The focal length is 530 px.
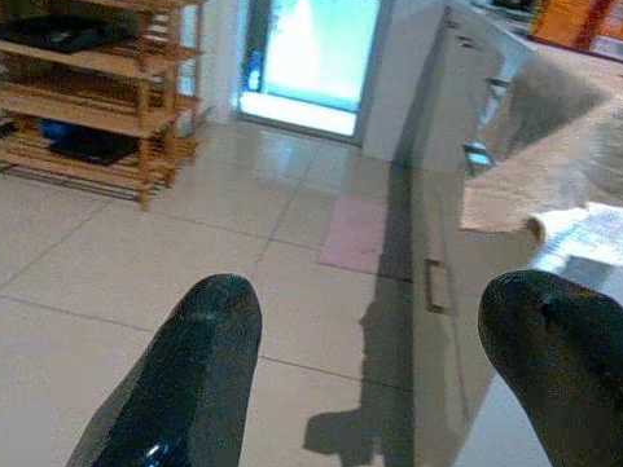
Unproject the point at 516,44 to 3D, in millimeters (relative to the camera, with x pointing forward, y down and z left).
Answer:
(787, -287, -312)

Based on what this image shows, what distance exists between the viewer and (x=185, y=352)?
71 millimetres

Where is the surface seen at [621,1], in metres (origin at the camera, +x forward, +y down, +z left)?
(0.770, -0.348, -0.465)

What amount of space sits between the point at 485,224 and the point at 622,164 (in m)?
0.135

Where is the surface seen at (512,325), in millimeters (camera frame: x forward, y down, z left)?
(91, 17, -36)

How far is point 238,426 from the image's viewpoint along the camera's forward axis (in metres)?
0.084

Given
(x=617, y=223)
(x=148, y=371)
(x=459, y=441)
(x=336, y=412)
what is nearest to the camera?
(x=148, y=371)

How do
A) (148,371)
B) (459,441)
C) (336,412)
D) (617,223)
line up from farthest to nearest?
(336,412), (459,441), (617,223), (148,371)

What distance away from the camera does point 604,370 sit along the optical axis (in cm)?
6.6

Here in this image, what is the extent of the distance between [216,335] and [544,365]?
0.051 metres

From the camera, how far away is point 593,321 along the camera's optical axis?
0.239ft

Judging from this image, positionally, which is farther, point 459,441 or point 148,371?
point 459,441

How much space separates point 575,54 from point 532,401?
2.669ft

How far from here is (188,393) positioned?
0.210 feet

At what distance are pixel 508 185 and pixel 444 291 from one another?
1.771 feet

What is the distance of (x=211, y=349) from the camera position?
0.072 m

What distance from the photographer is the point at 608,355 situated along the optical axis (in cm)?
6.7

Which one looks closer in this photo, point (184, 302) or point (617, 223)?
point (184, 302)

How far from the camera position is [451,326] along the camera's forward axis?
854 millimetres

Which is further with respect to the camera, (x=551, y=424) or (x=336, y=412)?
(x=336, y=412)

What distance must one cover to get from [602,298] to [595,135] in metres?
0.413

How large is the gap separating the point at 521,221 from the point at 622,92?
0.483ft

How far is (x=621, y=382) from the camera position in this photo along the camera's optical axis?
2.49 inches
